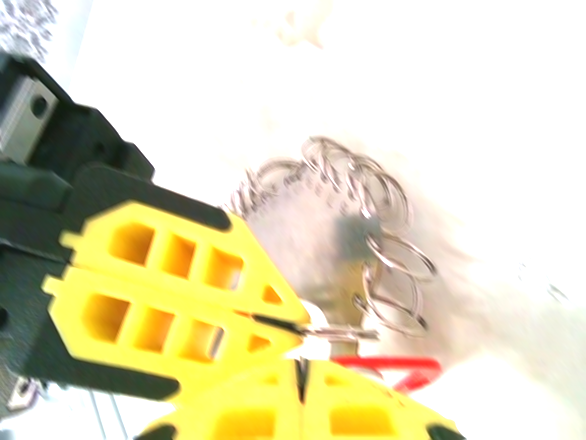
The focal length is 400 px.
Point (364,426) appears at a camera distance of 70 millimetres.
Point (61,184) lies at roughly 98 millimetres from the camera.
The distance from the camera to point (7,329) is 92 millimetres.
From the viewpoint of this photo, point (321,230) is 150 millimetres away.
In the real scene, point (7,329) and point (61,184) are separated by 36 millimetres, point to point.
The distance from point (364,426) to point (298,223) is 99 millimetres.
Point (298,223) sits 162 millimetres from the camera.
